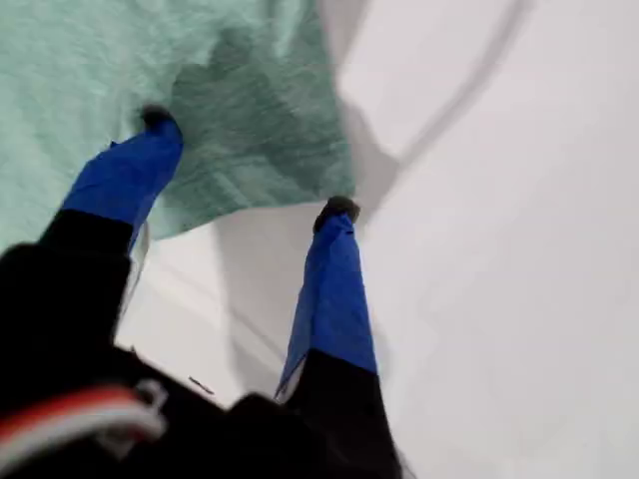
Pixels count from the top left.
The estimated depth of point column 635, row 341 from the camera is 21.7 centimeters.
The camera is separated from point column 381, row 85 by 19.0 centimeters.
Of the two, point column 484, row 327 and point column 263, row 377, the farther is point column 263, row 377.
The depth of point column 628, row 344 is 21.9 centimeters.
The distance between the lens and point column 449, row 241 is 21.6 centimeters.
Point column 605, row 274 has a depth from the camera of 20.5 centimeters.
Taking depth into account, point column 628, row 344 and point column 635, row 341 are 0.3 centimeters apart.
